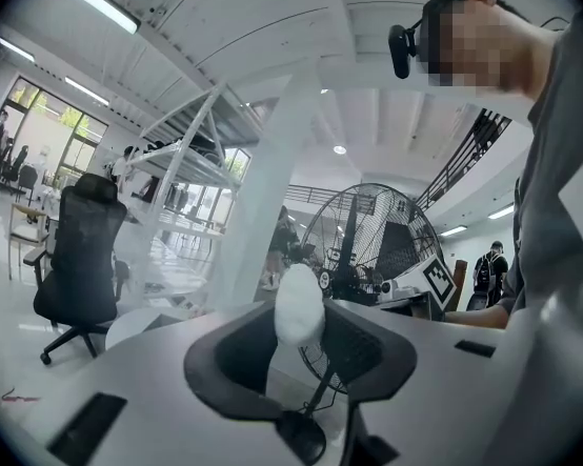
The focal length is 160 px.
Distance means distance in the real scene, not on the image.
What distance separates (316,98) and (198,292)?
182.6cm

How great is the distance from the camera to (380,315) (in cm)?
7.5

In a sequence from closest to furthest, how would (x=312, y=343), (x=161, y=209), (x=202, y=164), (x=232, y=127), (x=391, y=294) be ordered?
(x=312, y=343) < (x=391, y=294) < (x=161, y=209) < (x=202, y=164) < (x=232, y=127)

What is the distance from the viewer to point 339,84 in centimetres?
107.4

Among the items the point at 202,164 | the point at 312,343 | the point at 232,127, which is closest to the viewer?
the point at 312,343

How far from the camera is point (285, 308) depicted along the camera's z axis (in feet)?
0.308

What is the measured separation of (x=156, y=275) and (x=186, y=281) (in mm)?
229

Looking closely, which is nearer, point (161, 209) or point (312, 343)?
point (312, 343)

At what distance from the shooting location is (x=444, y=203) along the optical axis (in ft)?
7.942

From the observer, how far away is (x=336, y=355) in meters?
0.079

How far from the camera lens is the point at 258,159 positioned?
989mm

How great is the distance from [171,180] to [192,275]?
0.896 meters

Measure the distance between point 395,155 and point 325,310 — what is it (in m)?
6.168

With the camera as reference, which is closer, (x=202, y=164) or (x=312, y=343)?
(x=312, y=343)

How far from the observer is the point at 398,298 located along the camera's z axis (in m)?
0.175

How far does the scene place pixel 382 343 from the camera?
52 millimetres

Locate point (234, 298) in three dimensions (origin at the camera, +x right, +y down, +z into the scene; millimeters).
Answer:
(-346, 397, 907)

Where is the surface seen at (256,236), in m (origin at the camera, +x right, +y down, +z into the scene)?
(-0.217, 0.021, 0.968)

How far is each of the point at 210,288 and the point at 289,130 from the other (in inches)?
47.86

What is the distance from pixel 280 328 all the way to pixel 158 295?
41.18 inches

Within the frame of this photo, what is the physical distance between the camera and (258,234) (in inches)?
38.61

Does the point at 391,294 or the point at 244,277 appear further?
the point at 244,277

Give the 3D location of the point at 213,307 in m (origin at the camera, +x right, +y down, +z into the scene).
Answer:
(-0.512, 0.495, 0.945)
